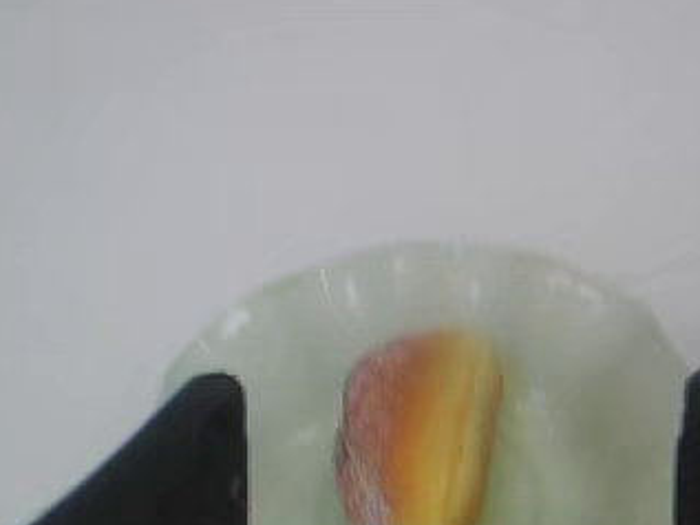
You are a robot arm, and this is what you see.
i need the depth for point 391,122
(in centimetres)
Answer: Looks like 70.3 cm.
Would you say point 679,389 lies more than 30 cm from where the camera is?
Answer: yes
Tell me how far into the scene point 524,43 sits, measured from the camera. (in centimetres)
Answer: Point 524,43 sits about 76.8 cm away.
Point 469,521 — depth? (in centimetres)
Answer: Point 469,521 sits about 40.3 cm away.
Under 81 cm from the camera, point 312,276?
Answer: yes
